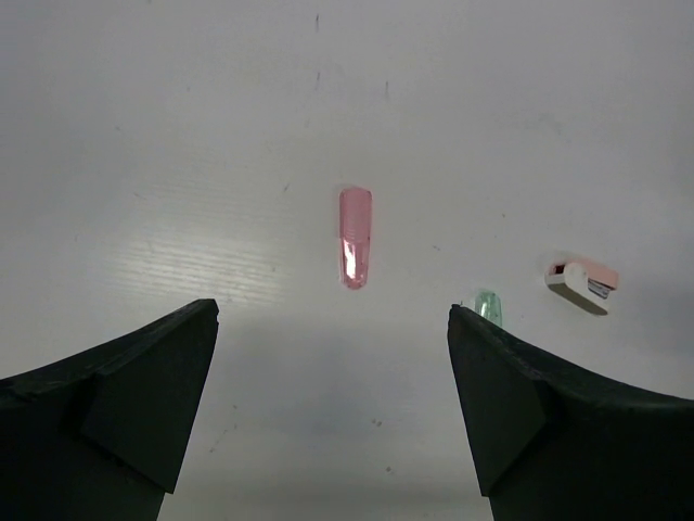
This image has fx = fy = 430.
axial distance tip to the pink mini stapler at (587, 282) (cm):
15.2
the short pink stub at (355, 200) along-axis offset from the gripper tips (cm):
18.9
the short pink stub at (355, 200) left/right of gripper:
right
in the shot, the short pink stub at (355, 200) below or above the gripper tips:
above
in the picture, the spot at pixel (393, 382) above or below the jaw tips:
below
